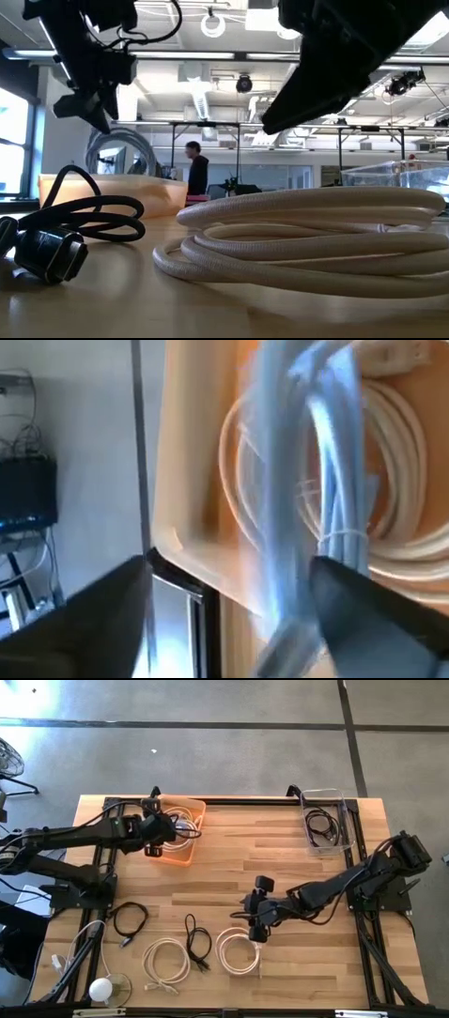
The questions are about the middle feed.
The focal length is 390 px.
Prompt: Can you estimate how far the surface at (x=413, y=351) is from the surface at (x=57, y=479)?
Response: 271.9 cm.

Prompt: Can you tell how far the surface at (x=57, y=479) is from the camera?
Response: 262.5 cm.

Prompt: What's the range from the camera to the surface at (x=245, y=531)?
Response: 31.9 cm.

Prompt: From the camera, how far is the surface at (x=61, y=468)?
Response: 255.8 cm.

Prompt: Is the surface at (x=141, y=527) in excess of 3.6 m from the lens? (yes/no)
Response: No.

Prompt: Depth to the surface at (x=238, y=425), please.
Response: 31.9 cm.

